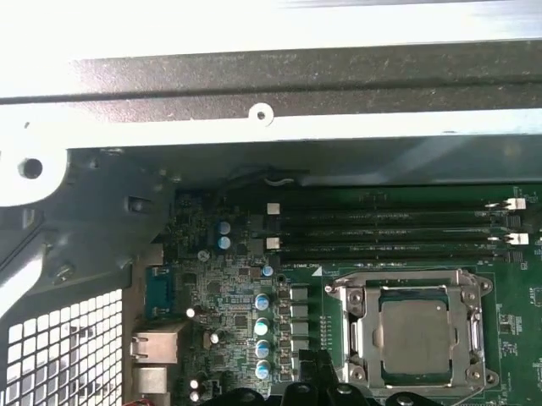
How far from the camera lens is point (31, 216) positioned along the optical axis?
0.082 meters

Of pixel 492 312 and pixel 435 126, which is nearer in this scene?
pixel 435 126

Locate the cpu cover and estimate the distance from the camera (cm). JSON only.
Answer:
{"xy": [362, 333], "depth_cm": 20.0}

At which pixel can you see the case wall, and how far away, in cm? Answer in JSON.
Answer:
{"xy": [272, 84], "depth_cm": 6.7}

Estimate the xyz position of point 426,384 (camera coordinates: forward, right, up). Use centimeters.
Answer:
(20.0, 9.4, -10.7)

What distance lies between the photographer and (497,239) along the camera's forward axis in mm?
202

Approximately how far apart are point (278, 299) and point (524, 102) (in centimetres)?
17.2

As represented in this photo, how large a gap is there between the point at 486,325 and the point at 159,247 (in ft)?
0.670

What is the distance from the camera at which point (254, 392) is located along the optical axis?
9.5 centimetres

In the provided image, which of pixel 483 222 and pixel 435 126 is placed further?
pixel 483 222

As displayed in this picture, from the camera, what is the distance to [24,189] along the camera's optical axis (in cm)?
7.2

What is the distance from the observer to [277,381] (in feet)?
0.683

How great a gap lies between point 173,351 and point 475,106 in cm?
18.1

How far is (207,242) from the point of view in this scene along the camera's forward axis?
0.217m

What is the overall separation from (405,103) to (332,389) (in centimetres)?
8.1

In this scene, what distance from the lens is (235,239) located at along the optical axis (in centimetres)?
21.6

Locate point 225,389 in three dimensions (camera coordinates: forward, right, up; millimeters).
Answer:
(209, -29, -115)

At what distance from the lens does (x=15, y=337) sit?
108 mm

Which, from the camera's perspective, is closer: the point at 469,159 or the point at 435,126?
the point at 435,126
